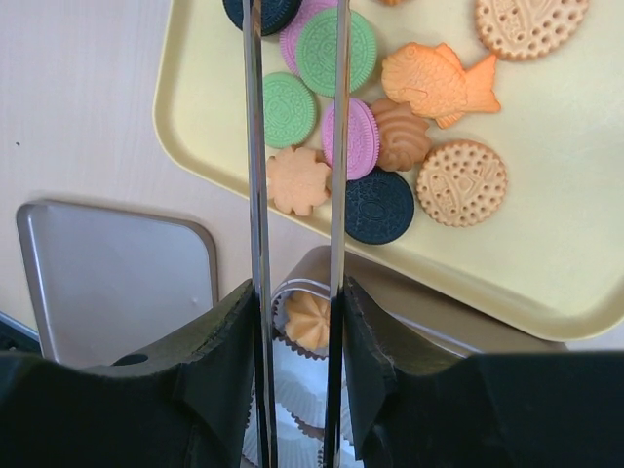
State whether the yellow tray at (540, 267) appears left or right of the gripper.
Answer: right
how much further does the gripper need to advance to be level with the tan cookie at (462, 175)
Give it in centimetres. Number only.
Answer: 8.0
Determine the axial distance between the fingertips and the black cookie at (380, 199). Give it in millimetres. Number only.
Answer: 81
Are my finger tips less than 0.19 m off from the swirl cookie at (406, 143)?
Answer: yes
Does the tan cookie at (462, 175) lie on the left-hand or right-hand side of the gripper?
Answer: right
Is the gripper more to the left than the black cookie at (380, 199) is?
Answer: yes
